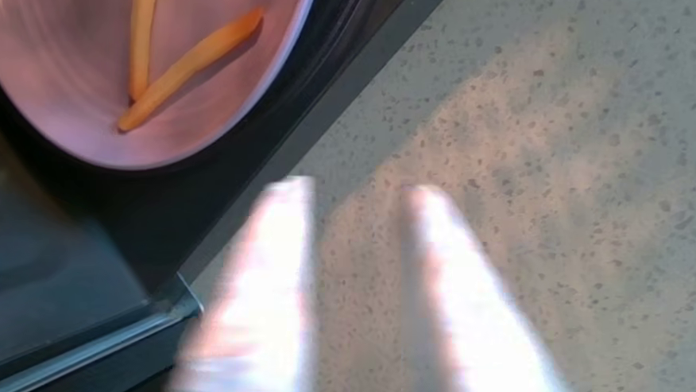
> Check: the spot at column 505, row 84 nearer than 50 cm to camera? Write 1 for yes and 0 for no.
1
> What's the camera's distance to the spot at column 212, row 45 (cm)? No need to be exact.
21 cm.
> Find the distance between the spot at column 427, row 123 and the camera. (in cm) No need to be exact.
24 cm.
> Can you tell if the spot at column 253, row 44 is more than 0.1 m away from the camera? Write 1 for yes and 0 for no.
1
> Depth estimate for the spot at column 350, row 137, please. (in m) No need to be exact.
0.26 m.
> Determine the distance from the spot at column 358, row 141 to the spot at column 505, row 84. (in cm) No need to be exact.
7 cm.
